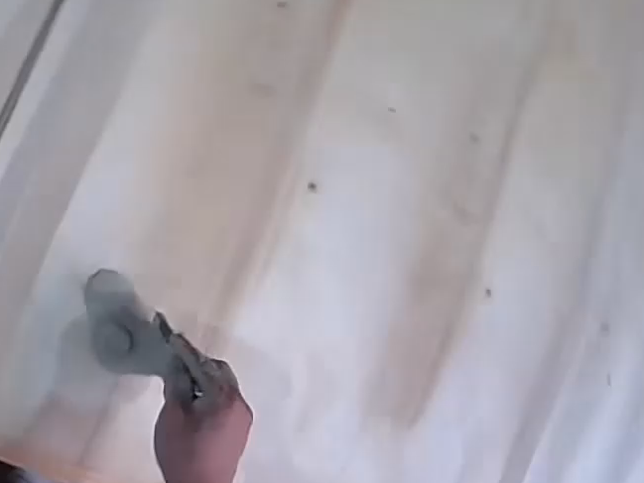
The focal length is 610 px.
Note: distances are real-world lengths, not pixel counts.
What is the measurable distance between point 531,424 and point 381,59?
0.606m

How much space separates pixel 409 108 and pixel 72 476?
0.585 m

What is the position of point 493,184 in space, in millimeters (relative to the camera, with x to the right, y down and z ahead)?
(244, -81, 833)

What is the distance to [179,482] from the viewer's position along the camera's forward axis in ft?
1.498

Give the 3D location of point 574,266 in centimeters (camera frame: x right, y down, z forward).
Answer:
(41.7, 3.1, 93.6)

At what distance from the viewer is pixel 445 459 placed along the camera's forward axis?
2.729ft

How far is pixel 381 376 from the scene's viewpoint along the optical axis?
2.485 ft

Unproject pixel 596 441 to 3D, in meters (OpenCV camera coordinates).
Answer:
(0.547, 0.353, 1.040)

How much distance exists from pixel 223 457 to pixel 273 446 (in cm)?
23.2

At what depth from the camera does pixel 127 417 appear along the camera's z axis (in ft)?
1.905

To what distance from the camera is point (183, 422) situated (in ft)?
1.532

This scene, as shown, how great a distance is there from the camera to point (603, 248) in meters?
0.980

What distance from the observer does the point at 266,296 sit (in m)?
0.663

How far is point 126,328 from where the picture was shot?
0.570m

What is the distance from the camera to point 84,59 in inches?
21.25
